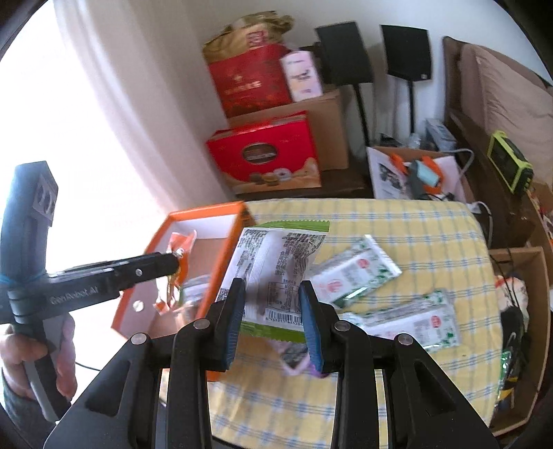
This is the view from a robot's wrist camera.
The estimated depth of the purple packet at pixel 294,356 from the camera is 209 millimetres.
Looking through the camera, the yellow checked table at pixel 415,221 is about 285 millimetres away.
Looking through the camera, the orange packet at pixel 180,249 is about 184 millimetres away.
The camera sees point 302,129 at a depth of 535 millimetres.
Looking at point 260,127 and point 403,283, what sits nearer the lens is point 403,283.
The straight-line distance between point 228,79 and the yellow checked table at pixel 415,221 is 648 millimetres.
